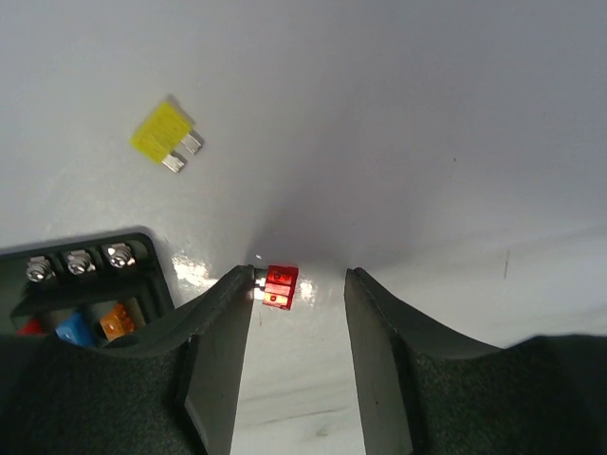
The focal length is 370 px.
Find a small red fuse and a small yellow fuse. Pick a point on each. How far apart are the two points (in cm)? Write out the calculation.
Small red fuse: pixel (281, 280), depth ≈ 15.0 cm
Small yellow fuse: pixel (165, 130), depth ≈ 12.7 cm
Difference across the image ≈ 6.6 cm
Depth difference = 15.0 - 12.7 = 2.3 cm
Straight-line distance = sqrt(difference across the image^2 + depth difference^2) = sqrt(6.6^2 + 2.3^2) = 7.0 cm
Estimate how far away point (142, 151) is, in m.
0.13
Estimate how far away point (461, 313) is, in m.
0.17
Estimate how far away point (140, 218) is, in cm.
13.9
